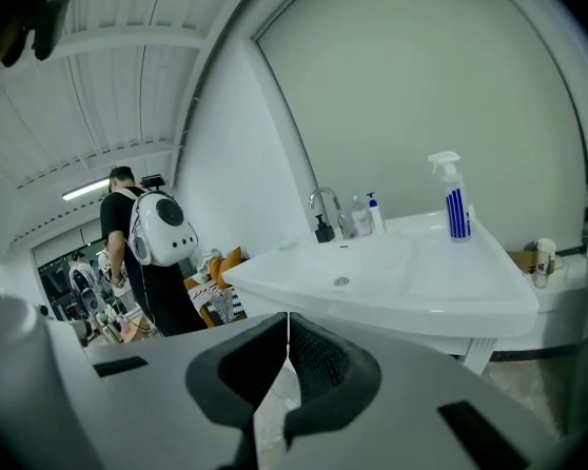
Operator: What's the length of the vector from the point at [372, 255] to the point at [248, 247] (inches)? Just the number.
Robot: 53.4
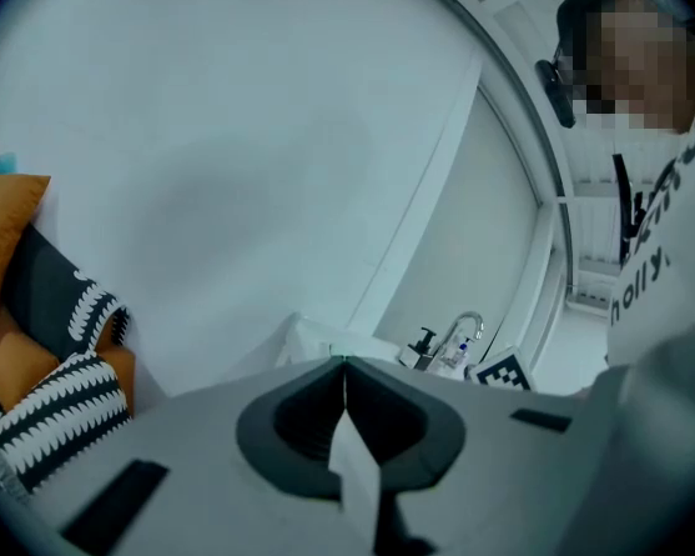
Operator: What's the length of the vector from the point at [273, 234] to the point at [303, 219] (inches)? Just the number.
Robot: 3.0
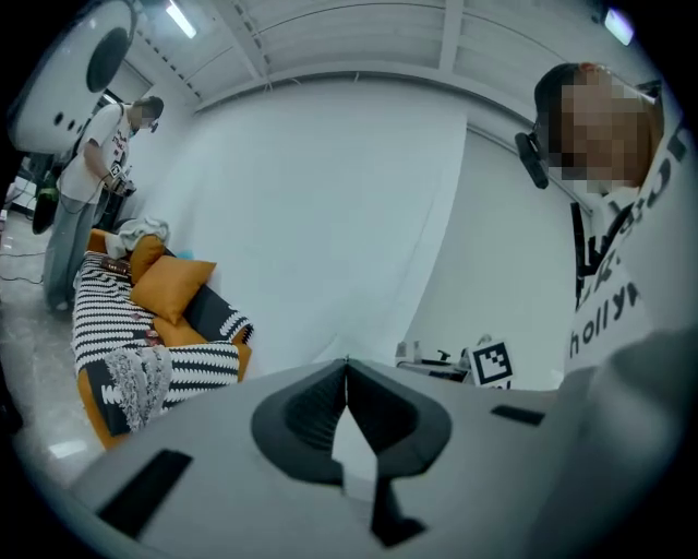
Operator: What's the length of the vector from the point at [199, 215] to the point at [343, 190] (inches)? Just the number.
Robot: 43.6
